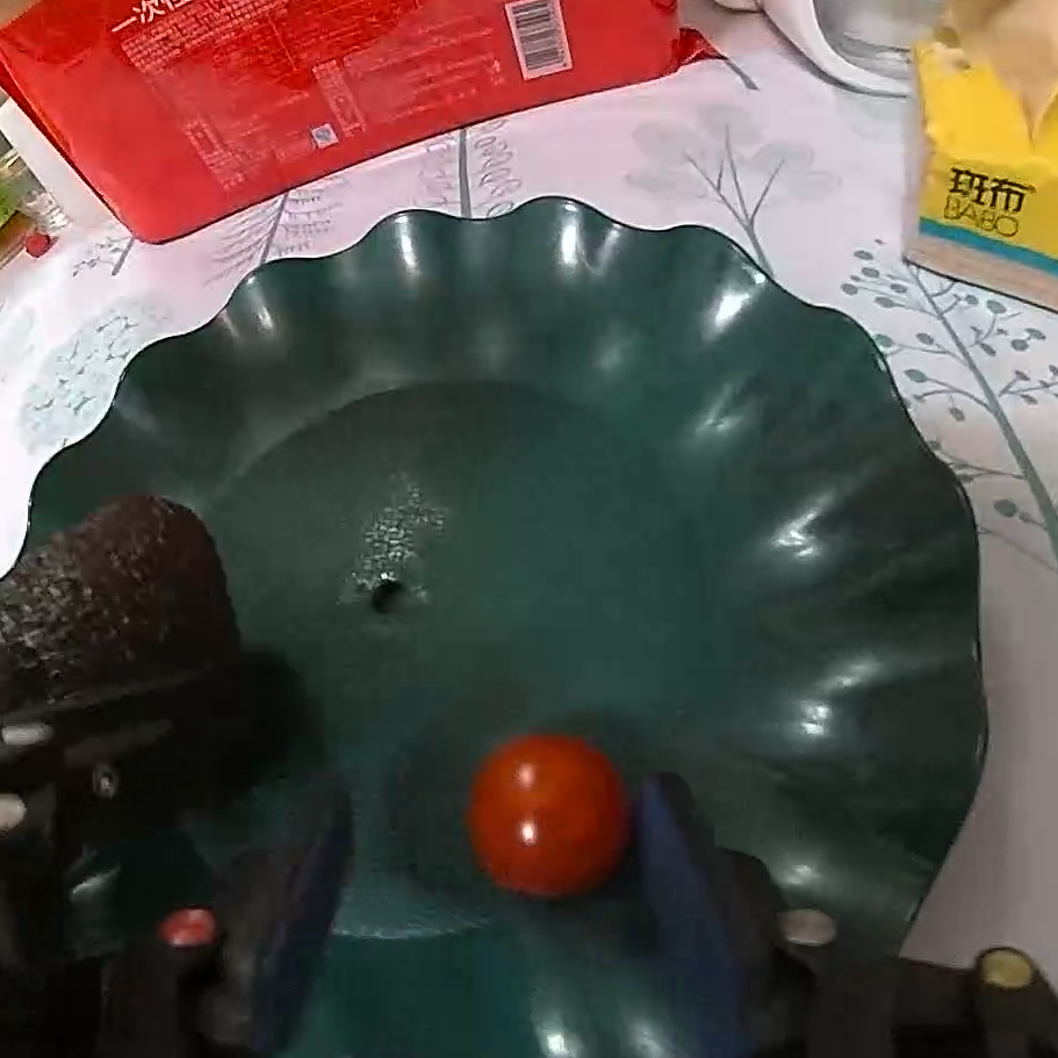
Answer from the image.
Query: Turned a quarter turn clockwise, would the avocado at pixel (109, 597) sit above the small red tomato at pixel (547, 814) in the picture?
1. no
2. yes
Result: 2
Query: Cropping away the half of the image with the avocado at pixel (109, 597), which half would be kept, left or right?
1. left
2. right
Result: 2
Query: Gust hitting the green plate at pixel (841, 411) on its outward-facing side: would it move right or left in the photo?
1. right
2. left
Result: 2
